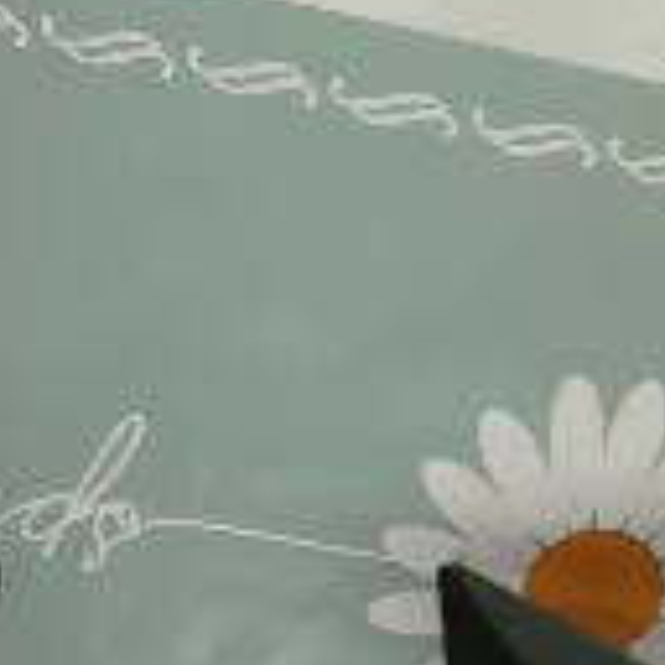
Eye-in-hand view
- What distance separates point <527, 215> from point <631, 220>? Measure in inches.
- The direct distance between point <527, 215> and point <631, 220> works out to 1.0 inches.
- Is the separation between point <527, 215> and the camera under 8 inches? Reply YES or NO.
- NO
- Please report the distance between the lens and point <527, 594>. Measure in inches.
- In camera coordinates, point <527, 594> has a depth of 13.1 inches.
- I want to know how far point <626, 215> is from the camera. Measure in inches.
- Point <626, 215> sits 12.3 inches from the camera.
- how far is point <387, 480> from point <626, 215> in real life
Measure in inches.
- The direct distance between point <626, 215> and point <387, 480> works out to 3.6 inches.
